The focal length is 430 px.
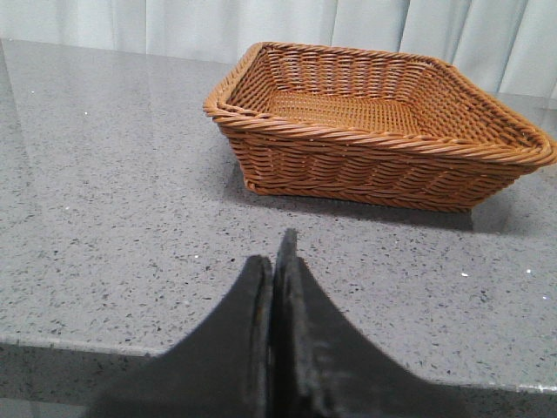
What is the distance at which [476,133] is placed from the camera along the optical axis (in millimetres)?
379

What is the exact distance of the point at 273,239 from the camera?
10.63 inches

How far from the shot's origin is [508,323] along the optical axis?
0.22 metres

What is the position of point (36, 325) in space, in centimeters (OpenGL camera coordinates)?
(-10.8, -6.0, -19.2)

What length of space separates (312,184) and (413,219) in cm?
7.8

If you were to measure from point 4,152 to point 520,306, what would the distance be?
382 millimetres

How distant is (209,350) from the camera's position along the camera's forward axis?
0.07 meters

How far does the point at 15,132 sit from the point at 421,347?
0.38m

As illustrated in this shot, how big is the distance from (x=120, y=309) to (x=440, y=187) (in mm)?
218

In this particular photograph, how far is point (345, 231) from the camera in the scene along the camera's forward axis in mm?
287

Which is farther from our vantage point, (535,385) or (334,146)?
(334,146)

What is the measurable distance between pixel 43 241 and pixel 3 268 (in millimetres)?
27

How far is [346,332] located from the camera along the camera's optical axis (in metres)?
0.08

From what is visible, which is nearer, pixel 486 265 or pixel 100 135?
pixel 486 265

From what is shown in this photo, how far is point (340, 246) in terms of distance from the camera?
0.887 ft

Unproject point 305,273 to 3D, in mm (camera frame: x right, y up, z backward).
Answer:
(7, -21, -106)

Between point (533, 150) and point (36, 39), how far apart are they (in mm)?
783

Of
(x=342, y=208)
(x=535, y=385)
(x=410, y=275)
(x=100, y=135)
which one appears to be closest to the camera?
(x=535, y=385)

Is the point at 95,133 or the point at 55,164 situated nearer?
the point at 55,164

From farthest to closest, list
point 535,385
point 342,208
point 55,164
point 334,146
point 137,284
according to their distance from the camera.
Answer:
point 55,164
point 342,208
point 334,146
point 137,284
point 535,385

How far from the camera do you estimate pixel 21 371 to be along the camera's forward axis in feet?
0.61

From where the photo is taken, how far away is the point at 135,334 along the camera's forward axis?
192mm

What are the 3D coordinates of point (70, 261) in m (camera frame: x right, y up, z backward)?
(-0.113, -0.039, -0.233)
